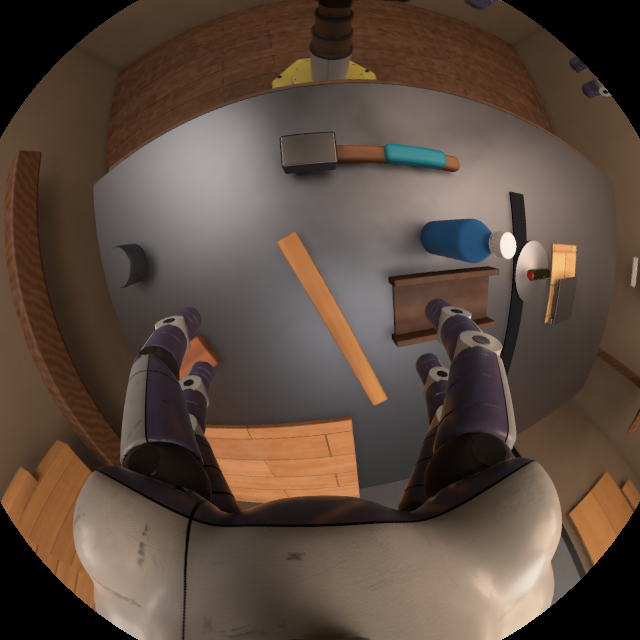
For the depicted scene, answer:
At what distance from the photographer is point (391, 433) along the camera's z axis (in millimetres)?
504

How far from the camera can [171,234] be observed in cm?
32.4

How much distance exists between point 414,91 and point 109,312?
1746 millimetres

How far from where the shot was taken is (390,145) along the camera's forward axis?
25.0 cm

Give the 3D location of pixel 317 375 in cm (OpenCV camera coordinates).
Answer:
(-0.5, 11.0, 43.0)

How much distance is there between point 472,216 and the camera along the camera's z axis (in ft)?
1.04

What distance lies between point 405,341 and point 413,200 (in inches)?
9.62

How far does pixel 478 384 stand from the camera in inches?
2.67

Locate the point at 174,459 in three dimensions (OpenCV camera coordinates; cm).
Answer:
(-4.1, 3.9, 4.4)

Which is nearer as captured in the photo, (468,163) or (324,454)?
(468,163)

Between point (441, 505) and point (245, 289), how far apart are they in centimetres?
38.0

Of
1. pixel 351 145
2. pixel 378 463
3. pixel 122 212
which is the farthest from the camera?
pixel 378 463

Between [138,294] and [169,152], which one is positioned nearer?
[169,152]

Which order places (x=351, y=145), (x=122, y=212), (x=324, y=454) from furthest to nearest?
(x=324, y=454) > (x=122, y=212) > (x=351, y=145)

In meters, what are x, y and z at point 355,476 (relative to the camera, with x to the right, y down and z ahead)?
(0.109, 0.479, 0.556)

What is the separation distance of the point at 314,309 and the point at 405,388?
0.882 ft

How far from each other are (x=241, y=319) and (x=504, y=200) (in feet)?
1.92

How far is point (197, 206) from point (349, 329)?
34.7cm

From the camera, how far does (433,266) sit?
35.4 cm

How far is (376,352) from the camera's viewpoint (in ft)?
1.36

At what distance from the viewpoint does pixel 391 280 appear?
0.34m

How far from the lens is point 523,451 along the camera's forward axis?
3.154 ft

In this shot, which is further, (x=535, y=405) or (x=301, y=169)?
(x=535, y=405)
